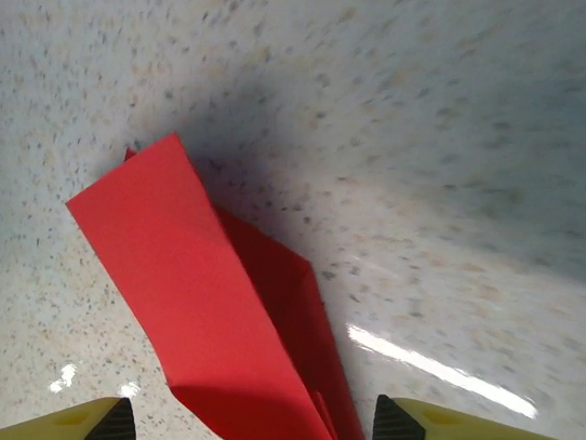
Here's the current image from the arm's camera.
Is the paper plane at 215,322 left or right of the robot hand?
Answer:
left
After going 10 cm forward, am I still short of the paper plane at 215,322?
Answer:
no
